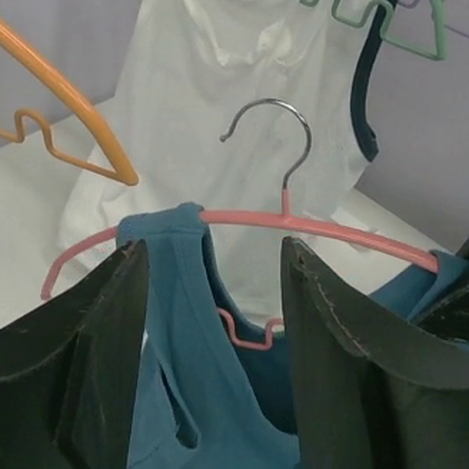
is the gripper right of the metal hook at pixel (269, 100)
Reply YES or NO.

NO

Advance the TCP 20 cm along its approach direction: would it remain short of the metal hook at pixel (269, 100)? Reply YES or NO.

YES

